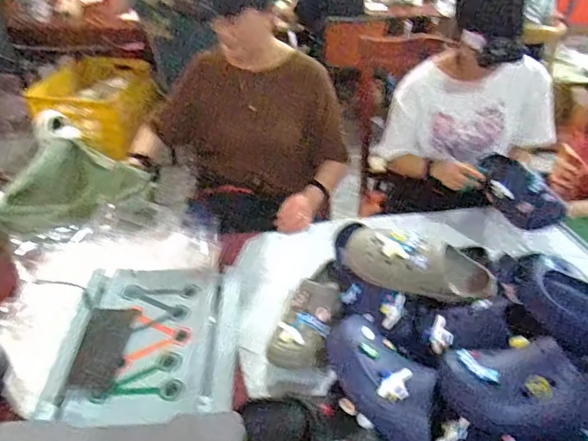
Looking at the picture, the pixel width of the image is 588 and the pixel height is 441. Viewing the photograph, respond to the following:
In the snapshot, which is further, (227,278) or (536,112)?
(536,112)

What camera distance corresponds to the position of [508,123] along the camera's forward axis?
4.048ft

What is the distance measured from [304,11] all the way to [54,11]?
1226 mm

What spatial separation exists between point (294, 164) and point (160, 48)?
112.6cm

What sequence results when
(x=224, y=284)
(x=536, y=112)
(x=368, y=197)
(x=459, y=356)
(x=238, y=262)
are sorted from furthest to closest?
(x=368, y=197), (x=536, y=112), (x=238, y=262), (x=224, y=284), (x=459, y=356)

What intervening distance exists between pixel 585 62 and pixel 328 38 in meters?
1.343

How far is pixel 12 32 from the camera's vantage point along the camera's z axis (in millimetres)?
2471

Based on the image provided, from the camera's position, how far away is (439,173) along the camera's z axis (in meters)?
1.228

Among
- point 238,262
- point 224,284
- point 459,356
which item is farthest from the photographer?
point 238,262

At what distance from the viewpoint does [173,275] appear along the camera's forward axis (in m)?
0.973

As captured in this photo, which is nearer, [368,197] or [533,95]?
[533,95]

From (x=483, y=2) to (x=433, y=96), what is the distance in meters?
0.263

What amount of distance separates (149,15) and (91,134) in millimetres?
639

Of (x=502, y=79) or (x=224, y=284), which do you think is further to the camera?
(x=502, y=79)

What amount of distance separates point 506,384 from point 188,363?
490mm

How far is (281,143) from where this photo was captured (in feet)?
4.382

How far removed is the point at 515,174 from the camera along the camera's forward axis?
109.2 centimetres

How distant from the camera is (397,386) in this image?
681 mm

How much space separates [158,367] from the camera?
0.817 m

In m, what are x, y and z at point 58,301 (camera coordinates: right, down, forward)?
(-0.440, 0.153, 0.960)

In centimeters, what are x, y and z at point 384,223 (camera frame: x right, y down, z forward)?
(21.8, 0.8, 116.3)

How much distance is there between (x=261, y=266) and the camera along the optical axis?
1101 millimetres

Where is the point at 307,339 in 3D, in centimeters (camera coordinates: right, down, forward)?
(2.5, 20.9, 86.7)
